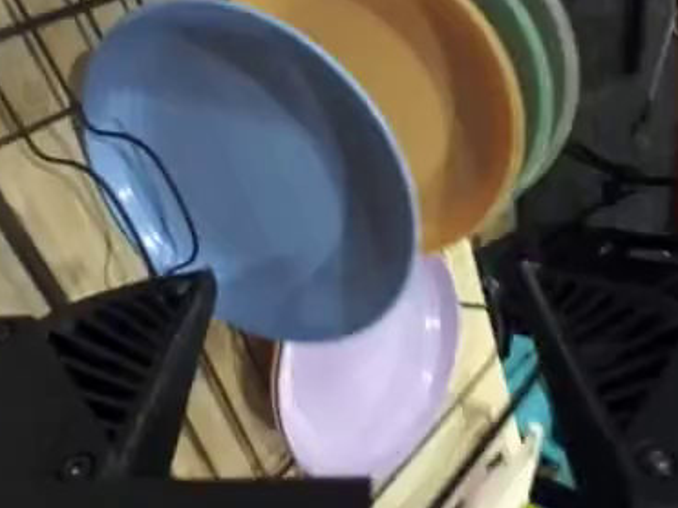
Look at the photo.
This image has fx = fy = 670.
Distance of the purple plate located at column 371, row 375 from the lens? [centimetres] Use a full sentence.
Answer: The purple plate located at column 371, row 375 sits 47.9 centimetres from the camera.
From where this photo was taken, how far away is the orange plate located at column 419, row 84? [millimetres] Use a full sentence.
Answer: The estimated depth of the orange plate located at column 419, row 84 from the camera is 338 millimetres.
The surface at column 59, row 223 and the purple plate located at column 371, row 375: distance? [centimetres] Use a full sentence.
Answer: From the surface at column 59, row 223 to the purple plate located at column 371, row 375 it is 23.8 centimetres.
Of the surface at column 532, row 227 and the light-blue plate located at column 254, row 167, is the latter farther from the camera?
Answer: no
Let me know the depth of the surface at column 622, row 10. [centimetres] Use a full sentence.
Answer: Relative to the camera, the surface at column 622, row 10 sits at a depth of 234.9 centimetres.
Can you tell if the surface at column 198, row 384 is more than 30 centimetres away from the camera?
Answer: yes
